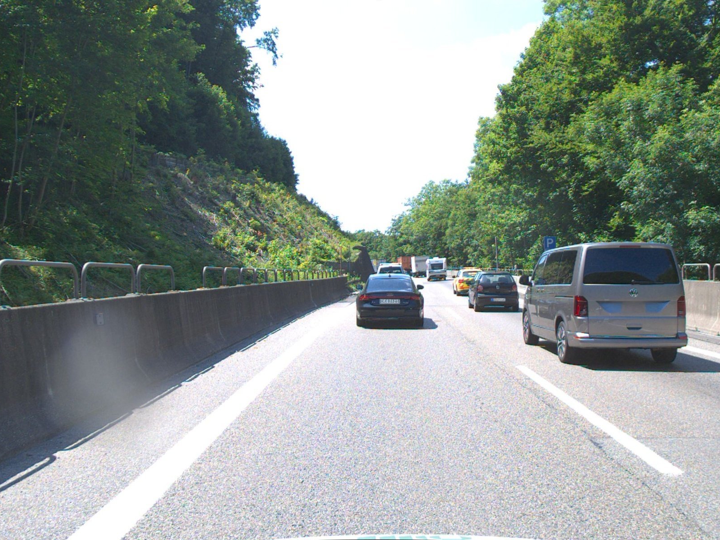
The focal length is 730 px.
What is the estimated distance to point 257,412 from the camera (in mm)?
7991

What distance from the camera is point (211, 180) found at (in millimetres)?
70748

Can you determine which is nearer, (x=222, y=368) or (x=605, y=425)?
(x=605, y=425)

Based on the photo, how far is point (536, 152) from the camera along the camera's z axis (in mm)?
48488

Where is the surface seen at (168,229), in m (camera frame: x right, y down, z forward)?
(-13.17, -2.68, 50.18)

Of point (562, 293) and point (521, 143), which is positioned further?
point (521, 143)

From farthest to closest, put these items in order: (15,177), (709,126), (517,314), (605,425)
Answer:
(15,177), (709,126), (517,314), (605,425)

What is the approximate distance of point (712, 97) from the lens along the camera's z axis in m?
32.1

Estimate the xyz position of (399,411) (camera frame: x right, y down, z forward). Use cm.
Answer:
(43, 147, 794)

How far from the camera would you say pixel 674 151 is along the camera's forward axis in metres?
31.8

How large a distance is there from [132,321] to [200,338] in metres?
3.83

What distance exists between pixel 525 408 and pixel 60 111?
1625 inches

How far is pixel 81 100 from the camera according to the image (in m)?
42.1

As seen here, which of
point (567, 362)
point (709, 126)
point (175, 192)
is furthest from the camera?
point (175, 192)

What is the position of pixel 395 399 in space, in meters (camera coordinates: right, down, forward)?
(0.43, 1.49, 8.79)

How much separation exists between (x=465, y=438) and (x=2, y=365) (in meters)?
4.07

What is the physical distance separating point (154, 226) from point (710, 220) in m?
34.4

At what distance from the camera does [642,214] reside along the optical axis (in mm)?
33012

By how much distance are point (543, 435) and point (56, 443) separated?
4387mm

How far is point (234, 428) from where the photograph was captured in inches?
276

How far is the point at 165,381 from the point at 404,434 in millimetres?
4423

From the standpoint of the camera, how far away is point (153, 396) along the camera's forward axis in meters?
8.80

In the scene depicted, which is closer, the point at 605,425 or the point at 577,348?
the point at 605,425
